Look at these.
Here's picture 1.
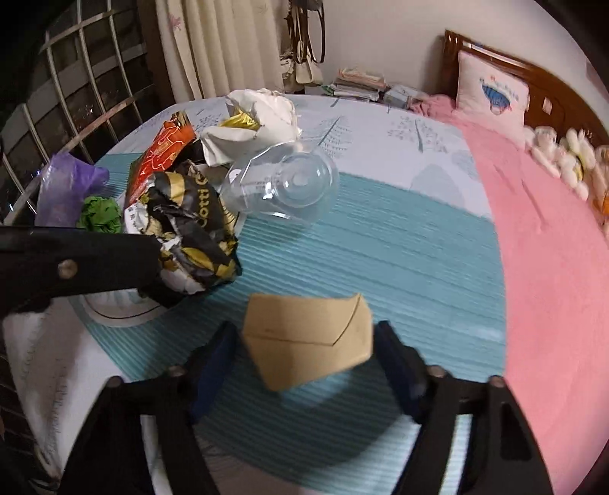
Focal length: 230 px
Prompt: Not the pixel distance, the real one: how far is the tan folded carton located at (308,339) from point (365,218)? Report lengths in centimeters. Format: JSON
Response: {"answer_cm": 10.7}

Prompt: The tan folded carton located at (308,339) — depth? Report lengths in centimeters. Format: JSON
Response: {"answer_cm": 9.7}

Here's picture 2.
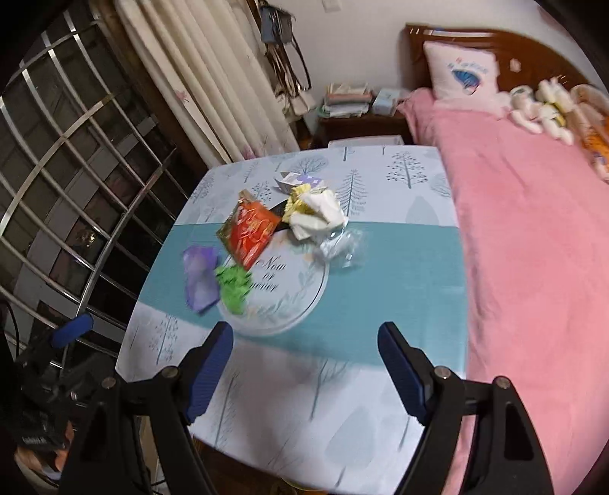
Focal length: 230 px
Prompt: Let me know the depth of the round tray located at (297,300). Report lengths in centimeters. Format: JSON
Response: {"answer_cm": 33.4}

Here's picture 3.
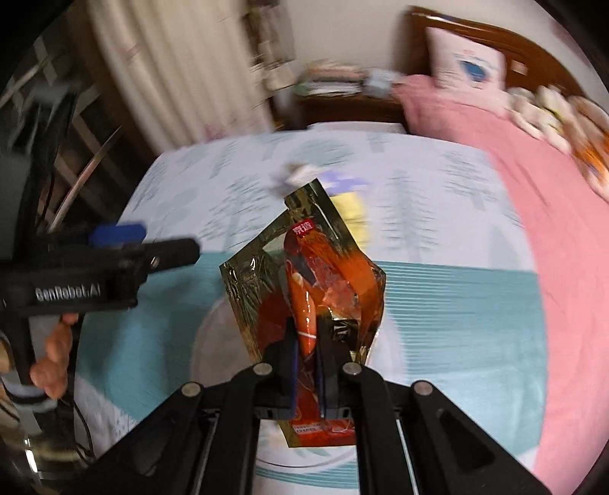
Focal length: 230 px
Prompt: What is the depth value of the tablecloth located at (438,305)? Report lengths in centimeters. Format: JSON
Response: {"answer_cm": 19.7}

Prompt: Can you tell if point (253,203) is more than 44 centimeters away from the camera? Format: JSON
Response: {"answer": false}

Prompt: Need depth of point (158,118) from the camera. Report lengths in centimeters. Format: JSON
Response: {"answer_cm": 41.7}

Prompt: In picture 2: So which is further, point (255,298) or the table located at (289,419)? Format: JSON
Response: {"answer": "point (255,298)"}

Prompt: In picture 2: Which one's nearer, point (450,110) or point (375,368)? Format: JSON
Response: {"answer": "point (375,368)"}

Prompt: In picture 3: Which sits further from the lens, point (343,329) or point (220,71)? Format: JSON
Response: {"answer": "point (220,71)"}

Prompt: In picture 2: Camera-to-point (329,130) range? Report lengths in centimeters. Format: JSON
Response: {"answer_cm": 100.4}

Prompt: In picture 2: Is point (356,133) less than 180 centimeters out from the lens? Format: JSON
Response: {"answer": true}

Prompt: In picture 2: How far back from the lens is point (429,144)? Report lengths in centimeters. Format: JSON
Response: {"answer_cm": 69.3}

